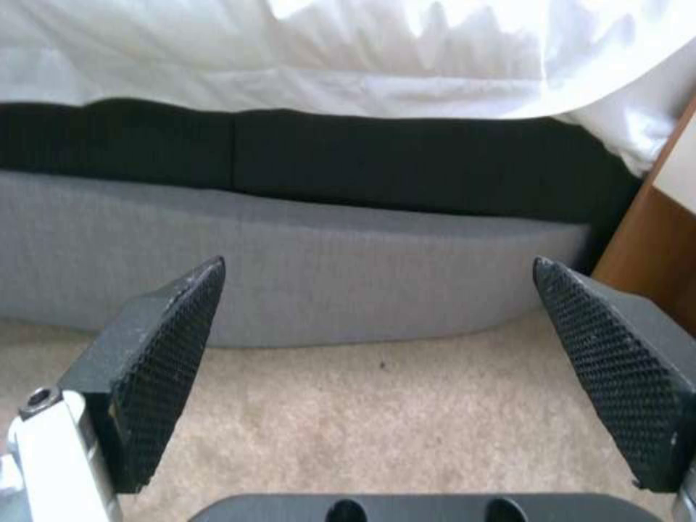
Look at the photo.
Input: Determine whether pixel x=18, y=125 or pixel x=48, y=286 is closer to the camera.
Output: Pixel x=18, y=125
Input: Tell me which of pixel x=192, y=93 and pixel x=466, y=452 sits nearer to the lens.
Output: Pixel x=192, y=93
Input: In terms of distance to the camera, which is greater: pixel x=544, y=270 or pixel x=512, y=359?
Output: Pixel x=512, y=359
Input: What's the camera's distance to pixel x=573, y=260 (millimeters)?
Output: ~672 mm
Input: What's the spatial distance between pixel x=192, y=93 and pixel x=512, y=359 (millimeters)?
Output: ~608 mm
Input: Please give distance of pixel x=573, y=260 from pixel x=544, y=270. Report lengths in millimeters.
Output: ~668 mm
